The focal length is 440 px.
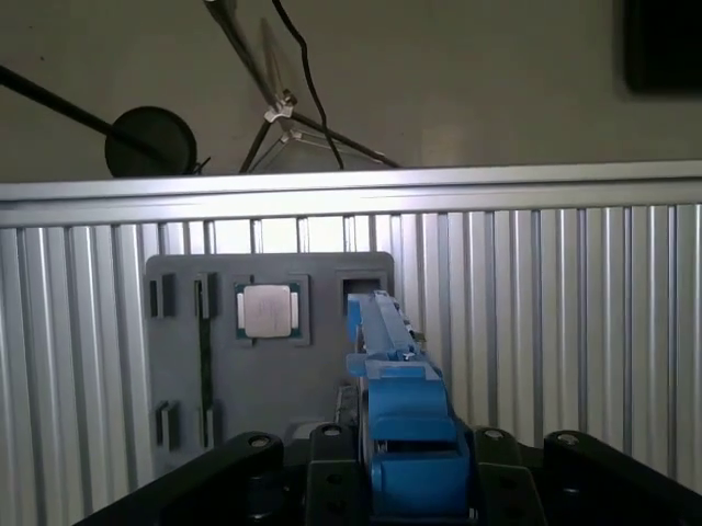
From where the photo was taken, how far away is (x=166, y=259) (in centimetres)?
35.9

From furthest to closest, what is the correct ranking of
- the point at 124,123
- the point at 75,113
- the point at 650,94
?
the point at 650,94
the point at 124,123
the point at 75,113

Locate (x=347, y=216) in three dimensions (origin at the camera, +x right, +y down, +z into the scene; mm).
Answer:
(-3, -45, 369)

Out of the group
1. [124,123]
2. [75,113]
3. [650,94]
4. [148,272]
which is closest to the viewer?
[148,272]

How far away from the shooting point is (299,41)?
1.139 m

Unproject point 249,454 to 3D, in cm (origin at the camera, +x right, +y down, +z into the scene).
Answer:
(-2.3, 4.3, 10.0)

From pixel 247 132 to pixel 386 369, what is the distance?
3.724ft

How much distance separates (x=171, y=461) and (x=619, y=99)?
4.522ft

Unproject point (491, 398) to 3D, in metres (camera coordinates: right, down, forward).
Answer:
(0.123, 0.112, 0.375)

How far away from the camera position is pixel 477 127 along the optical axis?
1.179 m

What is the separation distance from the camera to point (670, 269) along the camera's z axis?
1.239ft

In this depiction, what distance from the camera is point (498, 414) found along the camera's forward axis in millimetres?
374

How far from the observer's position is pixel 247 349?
36.1 cm

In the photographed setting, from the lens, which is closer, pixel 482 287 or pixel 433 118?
pixel 482 287

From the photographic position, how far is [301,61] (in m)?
1.153

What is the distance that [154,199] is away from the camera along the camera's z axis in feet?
1.190

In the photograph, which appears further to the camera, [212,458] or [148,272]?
[148,272]

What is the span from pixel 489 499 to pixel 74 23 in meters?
1.467

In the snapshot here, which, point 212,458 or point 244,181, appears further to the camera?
point 244,181

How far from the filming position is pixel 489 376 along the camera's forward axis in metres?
0.374

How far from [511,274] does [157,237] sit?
303 mm

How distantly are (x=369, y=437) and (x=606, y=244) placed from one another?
0.354m

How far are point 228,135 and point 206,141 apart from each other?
0.198 ft
